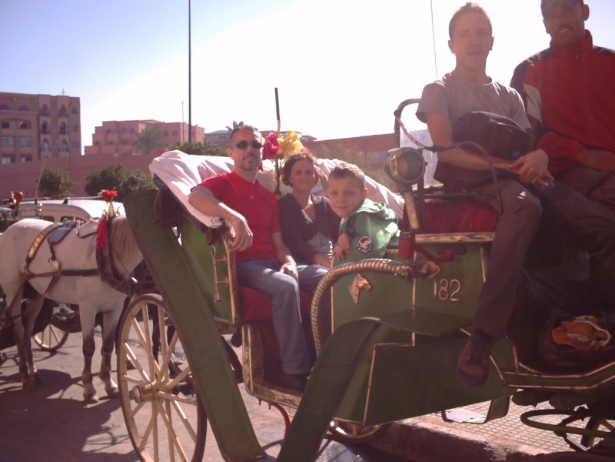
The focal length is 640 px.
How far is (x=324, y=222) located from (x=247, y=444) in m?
1.54

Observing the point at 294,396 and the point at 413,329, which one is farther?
the point at 294,396

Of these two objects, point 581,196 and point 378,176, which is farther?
point 378,176

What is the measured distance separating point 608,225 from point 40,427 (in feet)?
15.2

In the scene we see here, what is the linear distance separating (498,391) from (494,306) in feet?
2.23

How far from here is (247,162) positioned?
402 cm

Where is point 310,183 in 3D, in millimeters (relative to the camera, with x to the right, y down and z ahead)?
(18, -309, 4215)

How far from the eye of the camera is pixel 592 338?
7.22 feet

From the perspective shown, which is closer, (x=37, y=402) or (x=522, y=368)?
(x=522, y=368)

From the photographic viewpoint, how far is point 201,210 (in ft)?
12.0

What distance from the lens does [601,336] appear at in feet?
7.20

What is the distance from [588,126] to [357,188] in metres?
1.12

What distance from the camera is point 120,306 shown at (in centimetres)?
633

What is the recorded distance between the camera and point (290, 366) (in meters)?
3.37

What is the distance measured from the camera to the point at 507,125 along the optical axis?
2.52m

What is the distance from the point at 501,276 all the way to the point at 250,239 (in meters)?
1.62

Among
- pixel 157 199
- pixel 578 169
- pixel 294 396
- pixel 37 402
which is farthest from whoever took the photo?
pixel 37 402

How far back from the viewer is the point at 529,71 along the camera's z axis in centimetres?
297

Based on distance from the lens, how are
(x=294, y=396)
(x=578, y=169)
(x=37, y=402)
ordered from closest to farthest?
(x=578, y=169)
(x=294, y=396)
(x=37, y=402)

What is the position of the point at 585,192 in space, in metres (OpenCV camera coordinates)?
(1.15, -0.16, 2.67)

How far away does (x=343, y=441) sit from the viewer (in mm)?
4750

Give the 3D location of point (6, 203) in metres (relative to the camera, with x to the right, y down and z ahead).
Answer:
(-5.31, -0.48, 11.38)

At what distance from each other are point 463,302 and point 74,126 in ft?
249
